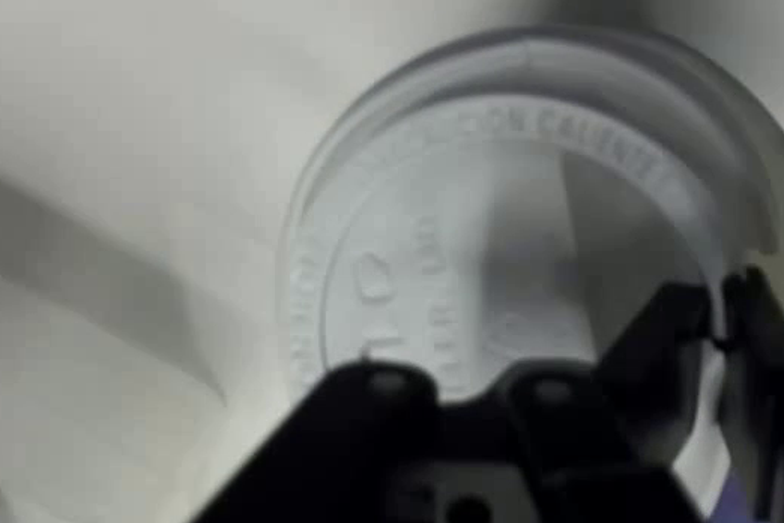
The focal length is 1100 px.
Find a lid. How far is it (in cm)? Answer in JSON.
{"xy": [452, 232], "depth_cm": 18.6}
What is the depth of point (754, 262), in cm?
18.1
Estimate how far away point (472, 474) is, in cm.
11.1
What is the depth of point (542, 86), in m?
0.180
